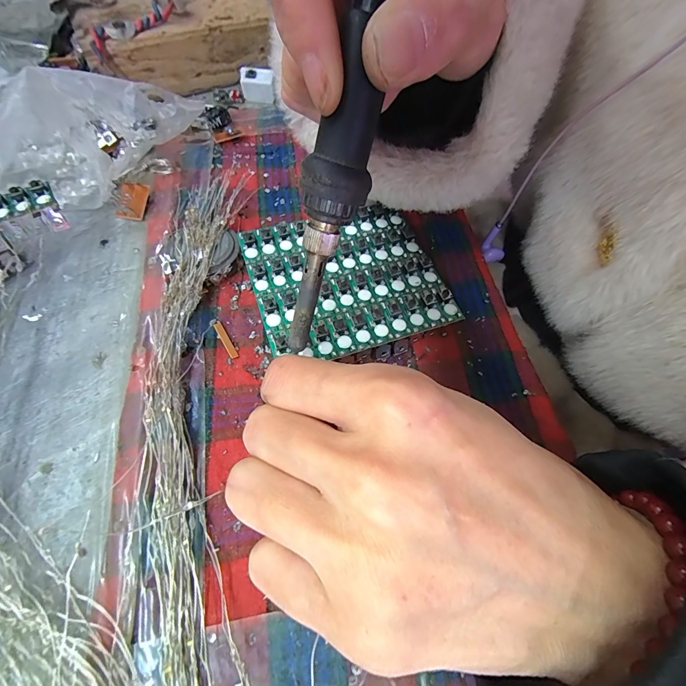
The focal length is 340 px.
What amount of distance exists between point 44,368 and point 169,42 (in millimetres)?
244

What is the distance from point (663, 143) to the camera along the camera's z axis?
0.397ft

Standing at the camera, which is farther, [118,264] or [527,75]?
[118,264]

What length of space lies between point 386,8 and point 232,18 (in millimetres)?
261

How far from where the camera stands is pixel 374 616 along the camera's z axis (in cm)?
7.0

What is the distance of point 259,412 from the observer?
105mm

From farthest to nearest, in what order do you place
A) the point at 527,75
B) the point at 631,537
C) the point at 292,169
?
the point at 292,169 → the point at 527,75 → the point at 631,537

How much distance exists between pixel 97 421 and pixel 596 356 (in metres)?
0.244

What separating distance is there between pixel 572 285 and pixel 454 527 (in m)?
0.147

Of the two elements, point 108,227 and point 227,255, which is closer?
point 227,255

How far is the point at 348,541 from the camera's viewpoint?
7.5 cm

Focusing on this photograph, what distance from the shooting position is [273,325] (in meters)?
0.164

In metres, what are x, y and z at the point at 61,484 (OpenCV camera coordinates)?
(-0.118, 0.060, 0.144)

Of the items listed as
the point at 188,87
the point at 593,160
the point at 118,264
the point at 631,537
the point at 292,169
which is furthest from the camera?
the point at 188,87

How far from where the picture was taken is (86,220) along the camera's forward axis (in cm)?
21.1

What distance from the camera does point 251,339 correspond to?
176mm

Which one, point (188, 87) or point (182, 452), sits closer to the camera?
point (182, 452)

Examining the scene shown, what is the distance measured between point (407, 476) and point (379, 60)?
0.100m

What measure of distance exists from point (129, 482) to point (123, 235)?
147 millimetres

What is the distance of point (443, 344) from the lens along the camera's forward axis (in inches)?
7.07

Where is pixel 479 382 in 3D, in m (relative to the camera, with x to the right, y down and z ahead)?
(0.068, 0.020, 0.170)

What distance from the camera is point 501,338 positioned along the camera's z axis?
0.182 metres

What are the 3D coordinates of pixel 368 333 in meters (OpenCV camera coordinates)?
(0.012, -0.005, 0.164)
